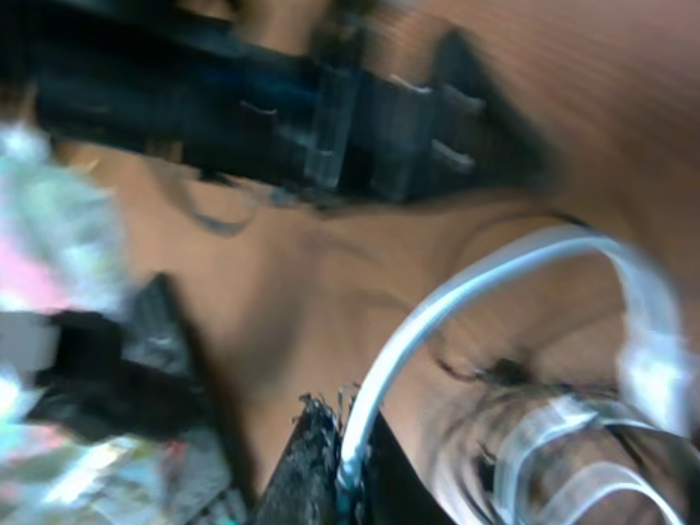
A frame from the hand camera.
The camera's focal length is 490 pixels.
[request] Estimate the camera's range to point (220, 78). (Unit: mm) Digits only.
[reply] 177
[request] How much farther off is point (214, 425) than point (600, 193) in mm? Digits only.
[reply] 64
[request] Determine whether point (255, 115) is positioned farther from the camera than point (545, 74).
[reply] no
[request] How much extra depth does point (446, 244) have over point (317, 65) in mm? Digits only.
[reply] 213
[request] If you measured straight from point (214, 425) to point (446, 244) with a ruler, what would you get in mm? Digits only.
[reply] 255
